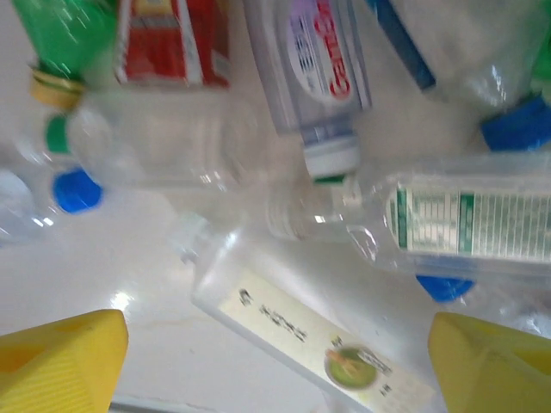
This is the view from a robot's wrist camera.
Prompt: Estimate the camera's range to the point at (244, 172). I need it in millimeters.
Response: around 238 mm

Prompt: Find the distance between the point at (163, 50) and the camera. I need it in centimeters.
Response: around 17.6 cm

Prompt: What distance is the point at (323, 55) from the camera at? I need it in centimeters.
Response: around 16.3 cm

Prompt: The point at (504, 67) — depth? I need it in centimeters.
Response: around 16.0 cm

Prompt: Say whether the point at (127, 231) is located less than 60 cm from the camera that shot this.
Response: yes

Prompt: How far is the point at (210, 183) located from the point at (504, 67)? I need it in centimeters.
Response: around 15.6 cm

